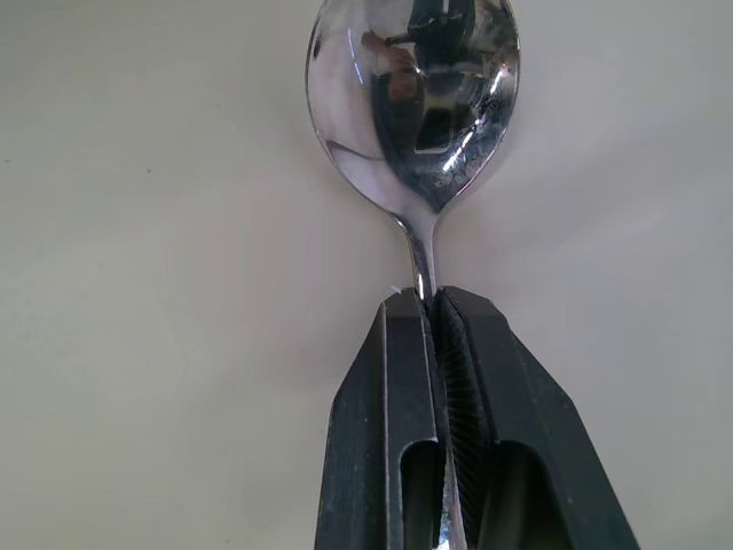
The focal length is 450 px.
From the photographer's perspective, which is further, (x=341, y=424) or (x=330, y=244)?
(x=330, y=244)

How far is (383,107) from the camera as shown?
9.6cm

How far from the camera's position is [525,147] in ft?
0.363

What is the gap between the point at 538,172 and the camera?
11.1 cm

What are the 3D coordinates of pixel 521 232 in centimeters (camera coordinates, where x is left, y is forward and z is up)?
(-4.0, 11.2, 1.1)

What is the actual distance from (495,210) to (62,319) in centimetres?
10.5

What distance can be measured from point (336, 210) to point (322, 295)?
21mm

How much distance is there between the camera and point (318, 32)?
9.4cm

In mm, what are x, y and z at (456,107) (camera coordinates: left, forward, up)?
(-21, 97, 36)

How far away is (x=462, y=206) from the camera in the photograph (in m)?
0.110

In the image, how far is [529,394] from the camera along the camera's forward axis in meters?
0.064

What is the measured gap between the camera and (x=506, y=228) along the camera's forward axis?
0.111 meters

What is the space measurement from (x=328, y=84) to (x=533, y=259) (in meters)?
0.064

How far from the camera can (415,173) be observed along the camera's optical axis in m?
0.098

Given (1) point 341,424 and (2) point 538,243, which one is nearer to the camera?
(1) point 341,424

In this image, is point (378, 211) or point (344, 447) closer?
point (344, 447)
